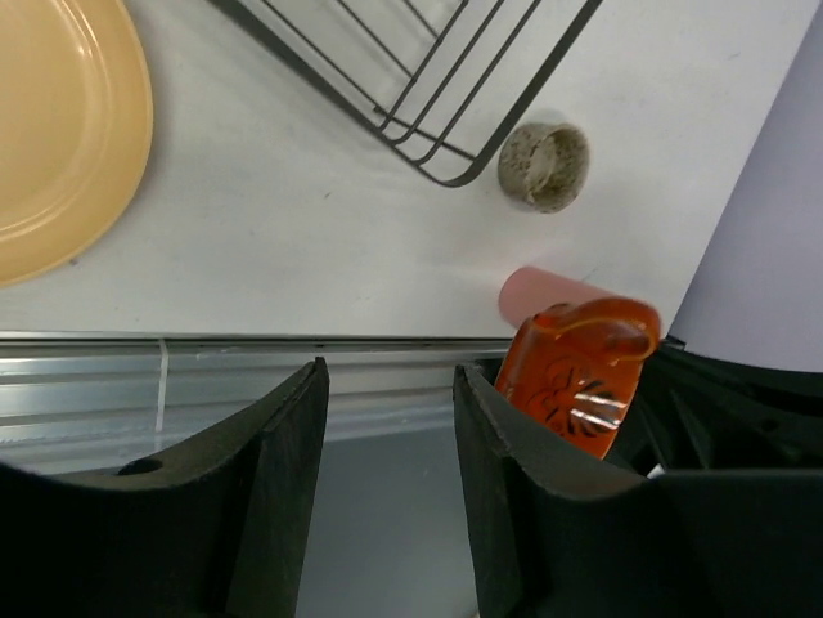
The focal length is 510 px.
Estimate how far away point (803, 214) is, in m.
0.617
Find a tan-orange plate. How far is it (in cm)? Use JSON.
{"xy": [75, 90], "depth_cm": 25.7}
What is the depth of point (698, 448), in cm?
25.7
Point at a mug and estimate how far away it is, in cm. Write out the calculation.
Pixel: (570, 374)
Edges: (518, 332), (636, 387)
Size in pixels = √((636 − 518)² + (387 − 332)²) = 130 px
Actual size ≈ 5.7 cm
Distance from the camera = focal length × actual size / size in pixels = 510 × 5.7 / 130 = 22.4 cm
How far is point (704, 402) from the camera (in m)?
0.247
